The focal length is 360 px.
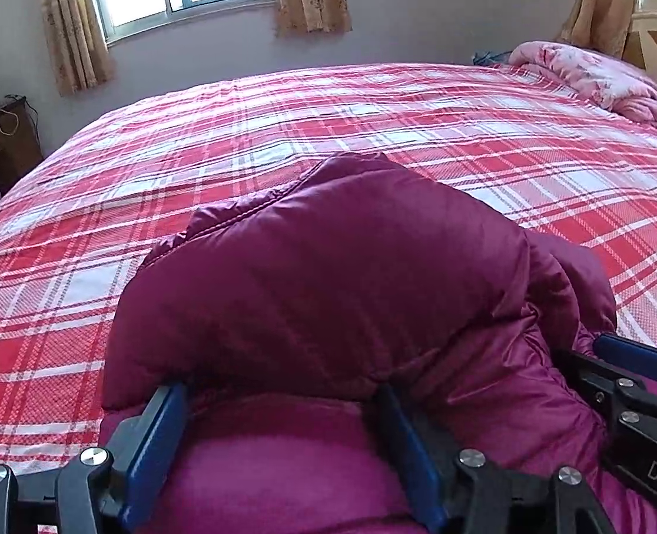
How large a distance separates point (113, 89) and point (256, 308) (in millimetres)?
2083

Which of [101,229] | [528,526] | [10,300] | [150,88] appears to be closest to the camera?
[528,526]

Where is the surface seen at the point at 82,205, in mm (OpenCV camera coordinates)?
(-279, -75, 341)

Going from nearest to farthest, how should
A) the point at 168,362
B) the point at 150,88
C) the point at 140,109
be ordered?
the point at 168,362 → the point at 140,109 → the point at 150,88

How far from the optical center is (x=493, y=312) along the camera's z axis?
0.382 feet

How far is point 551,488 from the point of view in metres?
0.06

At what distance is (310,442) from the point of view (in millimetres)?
101

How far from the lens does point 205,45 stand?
5.073ft

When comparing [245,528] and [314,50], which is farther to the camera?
[314,50]

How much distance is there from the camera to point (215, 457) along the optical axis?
95mm

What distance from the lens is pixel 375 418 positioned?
0.360 ft

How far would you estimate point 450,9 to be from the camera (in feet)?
5.03

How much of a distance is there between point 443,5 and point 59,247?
209.0 centimetres

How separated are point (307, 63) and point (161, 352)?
6.356 ft

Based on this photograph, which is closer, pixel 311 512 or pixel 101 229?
pixel 311 512

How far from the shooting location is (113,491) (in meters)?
0.06

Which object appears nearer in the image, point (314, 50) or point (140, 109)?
point (140, 109)

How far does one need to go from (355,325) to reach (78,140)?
86.6 cm

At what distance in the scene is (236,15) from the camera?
1.48 m

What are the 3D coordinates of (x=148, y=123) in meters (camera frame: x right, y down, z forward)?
(-0.359, -0.303, 0.635)

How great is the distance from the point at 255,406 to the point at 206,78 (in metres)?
1.96

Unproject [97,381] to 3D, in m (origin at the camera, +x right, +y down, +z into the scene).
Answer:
(-0.132, 0.066, 0.170)

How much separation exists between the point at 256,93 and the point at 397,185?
0.72m
